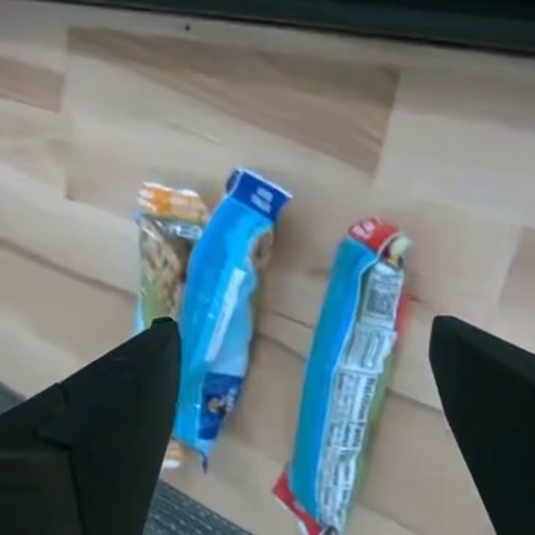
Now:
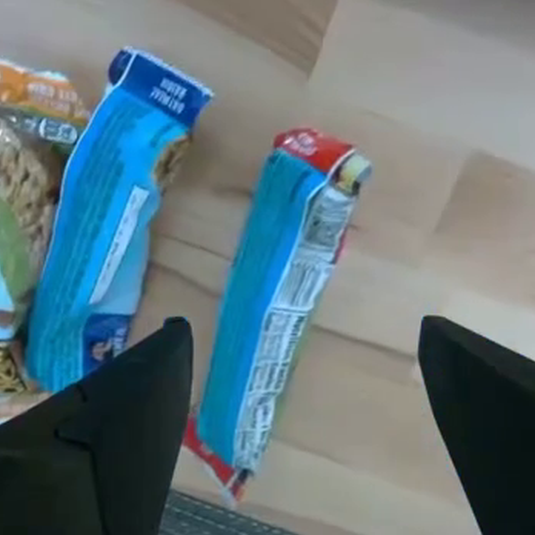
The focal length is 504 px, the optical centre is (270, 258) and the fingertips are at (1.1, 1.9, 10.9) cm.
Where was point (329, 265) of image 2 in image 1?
[391, 332]
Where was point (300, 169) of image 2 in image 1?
[358, 250]
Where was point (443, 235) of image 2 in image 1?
[507, 308]
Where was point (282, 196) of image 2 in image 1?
[345, 272]
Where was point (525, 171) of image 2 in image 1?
out of view
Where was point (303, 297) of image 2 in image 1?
[371, 361]
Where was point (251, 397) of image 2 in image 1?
[330, 453]
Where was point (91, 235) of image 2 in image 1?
[205, 306]
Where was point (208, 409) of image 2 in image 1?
[297, 465]
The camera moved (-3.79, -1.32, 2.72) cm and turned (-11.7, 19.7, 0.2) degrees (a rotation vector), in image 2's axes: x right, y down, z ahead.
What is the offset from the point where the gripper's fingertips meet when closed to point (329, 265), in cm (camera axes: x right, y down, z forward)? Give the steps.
Same point in image 1: (391, 332)
Lens distortion: small
Without the rotation = (391, 332) rotated by (11.7, -19.7, -0.2) degrees = (214, 227)
Disparity in x = 214 − 329 = -115 px
Pixels from centre = 214 − 270 = -56 px
Depth = (focal length × move right − pixels from centre × move ahead) / disparity = (504 × (-3.79) − (-56) × 2.72) / (-115) = (-1910.16 − (-152.32)) / (-115) = -1757.84 / (-115) = 15.3 cm
Right of the camera = (x − centre x) × depth / focal length = (329 − 270) × 15.3 / 504 = 1.8 cm
Down from the camera = (y − centre y) × depth / focal length = (265 − 258) × 15.3 / 504 = 0.2 cm
Offset = (right, down, depth) − fingertips = (1.8, 0.2, 15.3) − (1.1, 1.9, 10.9) = (0.7, -1.7, 4.4) cm
Would closing now pinch that exact spot? no
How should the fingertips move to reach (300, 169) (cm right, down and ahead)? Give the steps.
Same point in image 1: (358, 250)
Lens distortion: small
Without the rotation = (358, 250) rotated by (11.7, -19.7, -0.2) degrees = (182, 144)
Disparity in x = 182 − 300 = -118 px
Pixels from centre = 182 − 270 = -88 px
Depth = (focal length × move right − pixels from centre × move ahead) / disparity = (504 × (-3.79) − (-88) × 2.72) / (-118) = (-1910.16 − (-239.36)) / (-118) = -1670.8 / (-118) = 14.2 cm
Right of the camera = (x − centre x) × depth / focal length = (300 − 270) × 14.2 / 504 = 0.8 cm
Down from the camera = (y − centre y) × depth / focal length = (169 − 258) × 14.2 / 504 = -2.5 cm
Offset = (right, down, depth) − fingertips = (0.8, -2.5, 14.2) − (1.1, 1.9, 10.9) = (-0.3, -4.4, 3.3) cm
Would closing now pinch that exact spot? no
